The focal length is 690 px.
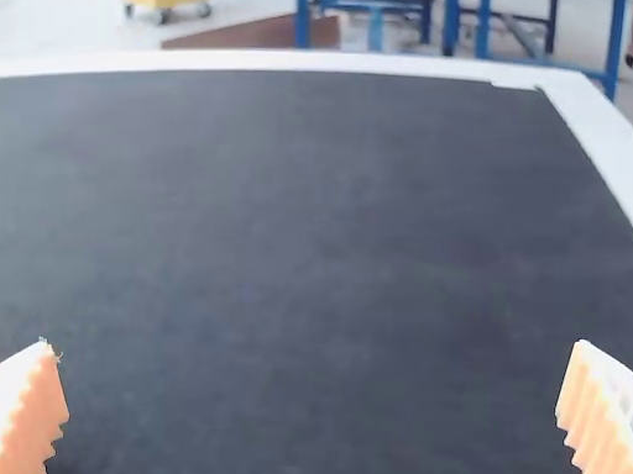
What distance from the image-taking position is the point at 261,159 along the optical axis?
0.680m

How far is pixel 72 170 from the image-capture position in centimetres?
65.7

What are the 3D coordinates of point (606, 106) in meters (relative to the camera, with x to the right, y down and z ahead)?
(0.429, -0.196, 0.905)

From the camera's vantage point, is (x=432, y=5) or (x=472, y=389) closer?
(x=472, y=389)

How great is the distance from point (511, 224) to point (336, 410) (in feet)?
0.902

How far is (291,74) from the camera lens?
95.5cm

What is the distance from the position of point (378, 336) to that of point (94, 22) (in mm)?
5066

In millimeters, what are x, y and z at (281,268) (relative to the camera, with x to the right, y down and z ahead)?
(-26, 23, 501)

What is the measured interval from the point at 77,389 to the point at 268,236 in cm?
21.6

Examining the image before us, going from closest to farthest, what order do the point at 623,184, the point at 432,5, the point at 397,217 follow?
the point at 397,217 < the point at 623,184 < the point at 432,5

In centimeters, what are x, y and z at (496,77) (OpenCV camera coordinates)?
(27.7, -24.8, 99.2)

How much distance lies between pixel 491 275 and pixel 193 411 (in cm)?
24.8

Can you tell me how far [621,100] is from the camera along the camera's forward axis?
380.5cm

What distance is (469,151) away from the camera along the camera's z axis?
71.2 centimetres

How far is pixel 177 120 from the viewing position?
0.783 metres

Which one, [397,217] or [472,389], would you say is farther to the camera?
[397,217]

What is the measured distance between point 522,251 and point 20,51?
458.6cm

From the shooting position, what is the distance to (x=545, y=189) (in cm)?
63.7

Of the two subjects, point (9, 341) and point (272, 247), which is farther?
point (272, 247)

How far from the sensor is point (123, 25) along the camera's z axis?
4700 mm

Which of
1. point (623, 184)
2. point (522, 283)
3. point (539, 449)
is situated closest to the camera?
point (539, 449)

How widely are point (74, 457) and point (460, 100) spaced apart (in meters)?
0.701

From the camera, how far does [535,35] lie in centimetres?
446.8
